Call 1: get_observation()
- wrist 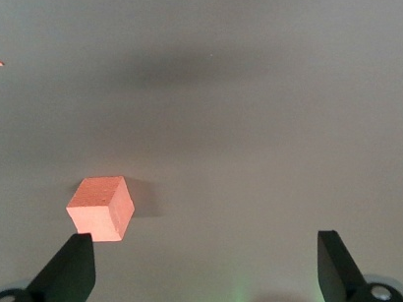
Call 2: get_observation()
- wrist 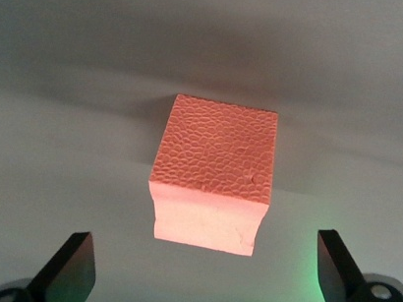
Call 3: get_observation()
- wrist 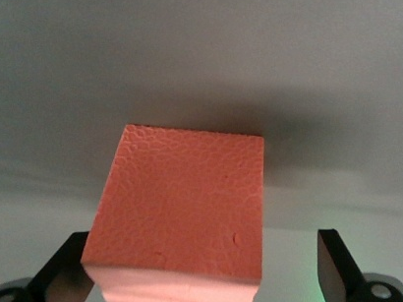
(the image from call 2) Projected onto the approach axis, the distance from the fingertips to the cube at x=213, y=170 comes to 1.2 inches.
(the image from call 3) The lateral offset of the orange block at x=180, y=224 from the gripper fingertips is 0.3 inches to the left.
